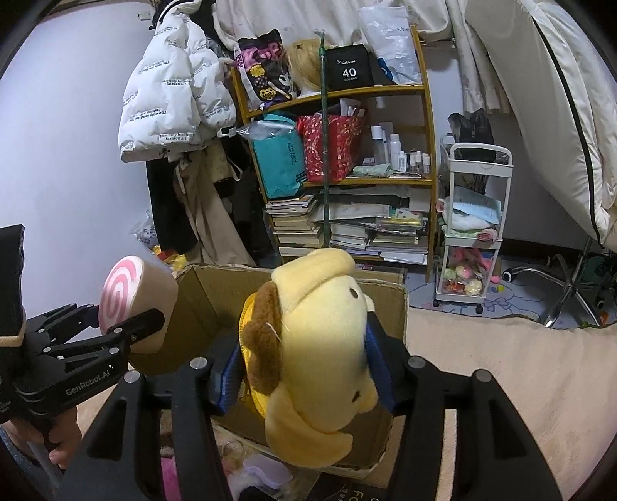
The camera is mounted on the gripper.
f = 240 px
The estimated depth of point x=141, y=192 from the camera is 95.1 cm.
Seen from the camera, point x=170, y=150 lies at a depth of 71.3 cm.
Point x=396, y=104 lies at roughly 80.1 cm from the camera.
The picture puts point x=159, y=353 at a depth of 21.1 cm.
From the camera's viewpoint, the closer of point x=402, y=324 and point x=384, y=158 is point x=402, y=324.
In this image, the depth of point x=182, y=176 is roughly 85.2 cm.
